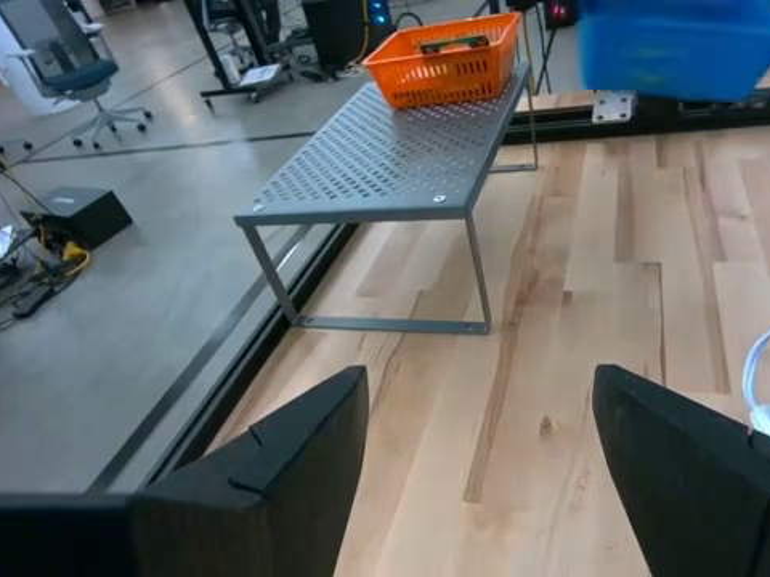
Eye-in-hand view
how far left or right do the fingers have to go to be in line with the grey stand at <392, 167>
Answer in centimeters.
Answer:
Approximately 5 cm to the left.
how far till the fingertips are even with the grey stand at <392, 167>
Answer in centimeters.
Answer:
It's 38 cm.
